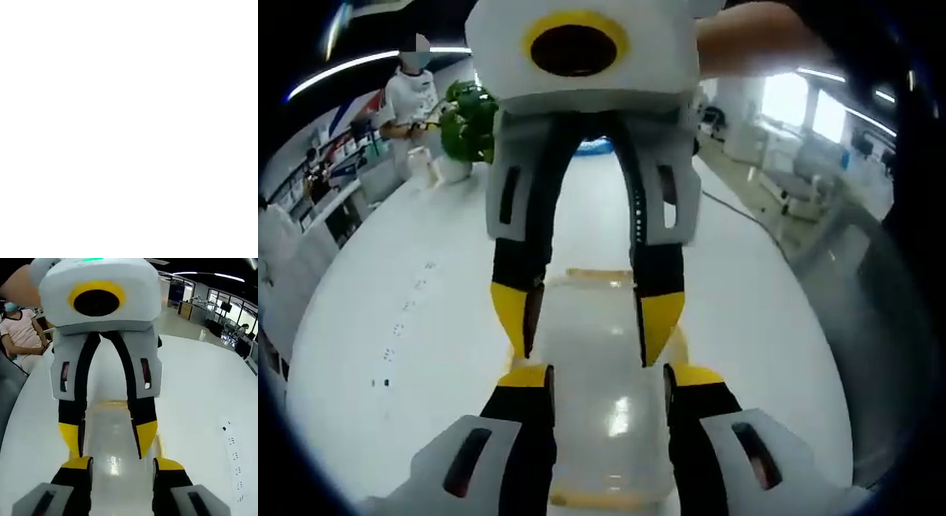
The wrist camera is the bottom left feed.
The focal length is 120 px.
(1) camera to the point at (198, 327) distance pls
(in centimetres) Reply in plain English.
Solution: The point at (198, 327) has a depth from the camera of 341.2 centimetres.
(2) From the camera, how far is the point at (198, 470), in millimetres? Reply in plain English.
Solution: In camera coordinates, the point at (198, 470) has a depth of 174 millimetres.
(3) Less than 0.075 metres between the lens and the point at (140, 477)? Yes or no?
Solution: No.
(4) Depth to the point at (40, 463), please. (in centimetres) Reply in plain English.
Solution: The point at (40, 463) is at a depth of 16.0 centimetres.
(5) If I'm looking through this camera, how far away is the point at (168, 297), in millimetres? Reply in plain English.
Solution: The estimated depth of the point at (168, 297) from the camera is 4454 millimetres.
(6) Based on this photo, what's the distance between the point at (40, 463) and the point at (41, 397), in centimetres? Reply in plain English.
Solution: The segment joining the point at (40, 463) and the point at (41, 397) has a length of 17.6 centimetres.
